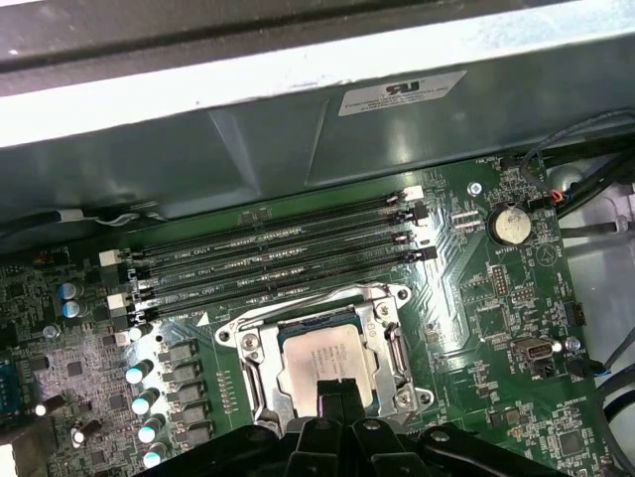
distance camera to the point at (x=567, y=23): 6.2 centimeters.
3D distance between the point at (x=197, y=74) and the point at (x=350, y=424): 10.4 centimeters.
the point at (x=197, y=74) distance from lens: 5.5 centimeters.
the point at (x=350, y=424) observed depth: 11.8 centimeters.
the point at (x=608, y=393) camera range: 19.3 centimeters.
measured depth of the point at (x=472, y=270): 21.1 centimeters.
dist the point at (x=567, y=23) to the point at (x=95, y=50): 7.1 centimeters.
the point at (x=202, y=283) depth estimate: 19.8 centimeters.
